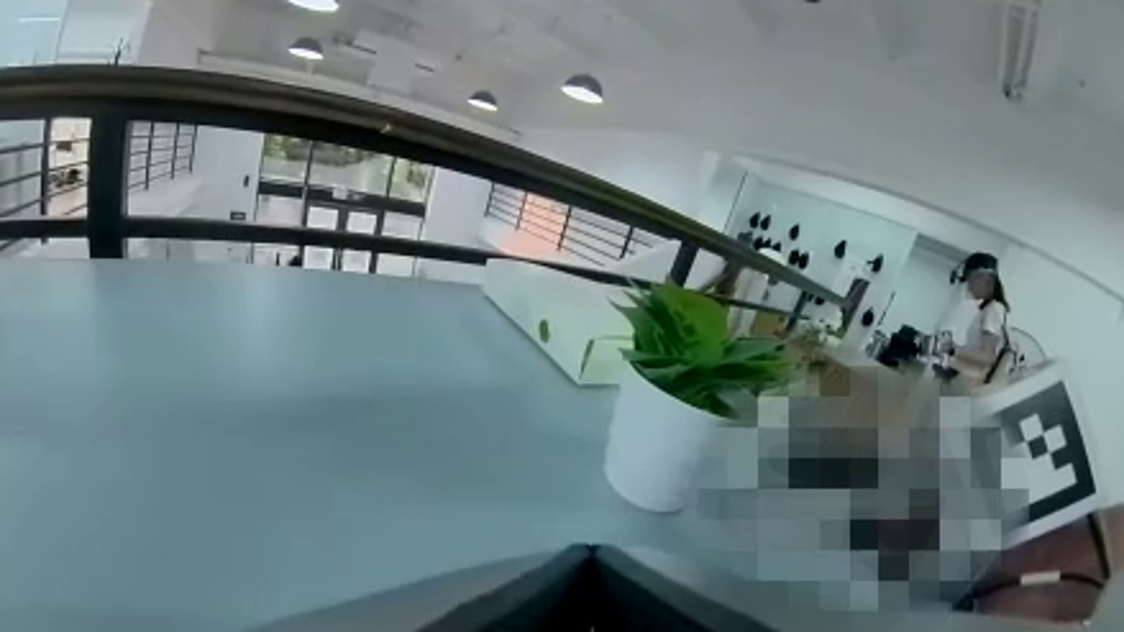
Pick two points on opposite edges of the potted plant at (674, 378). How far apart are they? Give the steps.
True span ~ 13.6 cm
Edges: (605, 461), (723, 320)
Span in pixels = sqrt((723 - 605)**2 + (461 - 320)**2) = 184 px
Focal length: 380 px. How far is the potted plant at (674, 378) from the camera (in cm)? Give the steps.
Depth = focal length * true span / span in pixels = 380 * 13.6 / 184 = 28.1 cm
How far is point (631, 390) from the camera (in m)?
0.260
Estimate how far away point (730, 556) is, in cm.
25.3
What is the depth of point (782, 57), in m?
3.295
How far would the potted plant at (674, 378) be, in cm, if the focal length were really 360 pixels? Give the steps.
Depth = focal length * true span / span in pixels = 360 * 13.6 / 184 = 26.6 cm
